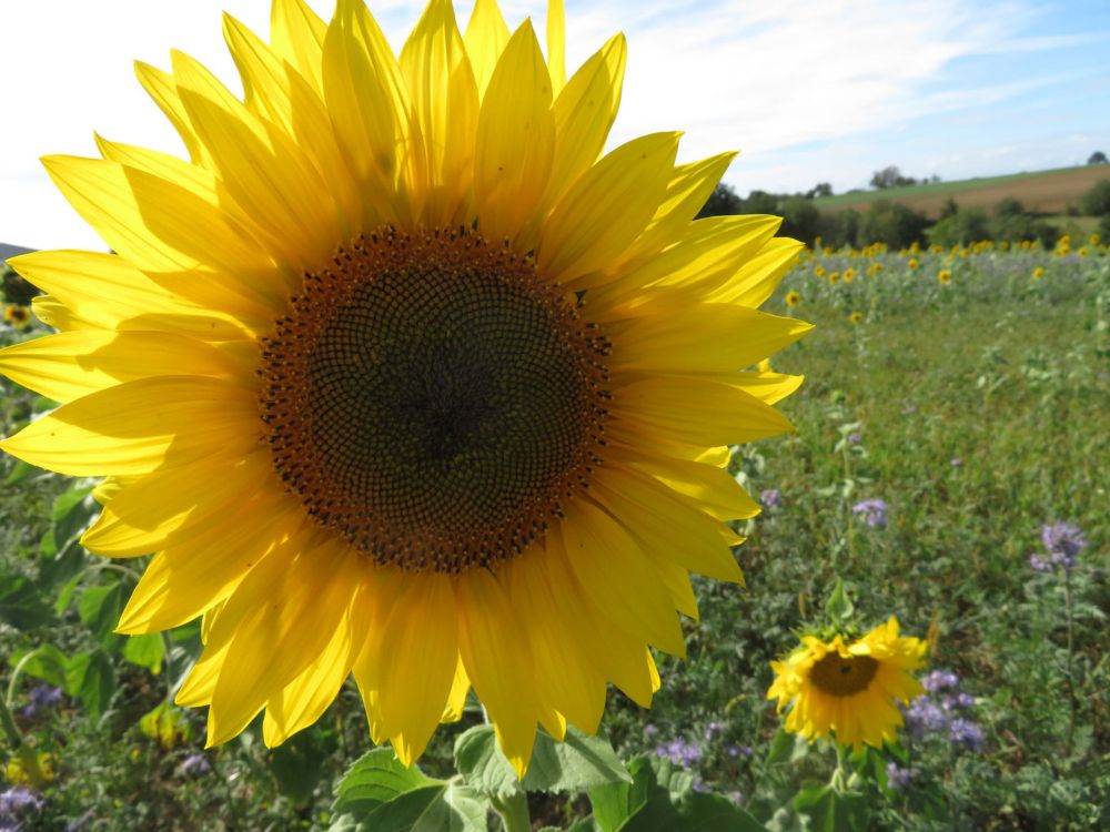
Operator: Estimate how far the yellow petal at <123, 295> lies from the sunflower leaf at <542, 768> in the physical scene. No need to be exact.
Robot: about 20 centimetres
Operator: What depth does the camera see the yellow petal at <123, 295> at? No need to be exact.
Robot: about 29 centimetres
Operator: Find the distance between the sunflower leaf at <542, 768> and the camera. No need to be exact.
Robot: about 33 centimetres
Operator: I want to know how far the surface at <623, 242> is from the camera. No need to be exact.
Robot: about 30 centimetres
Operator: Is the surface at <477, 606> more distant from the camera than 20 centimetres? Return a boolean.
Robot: true
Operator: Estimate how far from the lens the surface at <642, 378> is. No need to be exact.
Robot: about 32 centimetres
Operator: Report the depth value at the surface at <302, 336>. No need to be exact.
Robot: about 32 centimetres
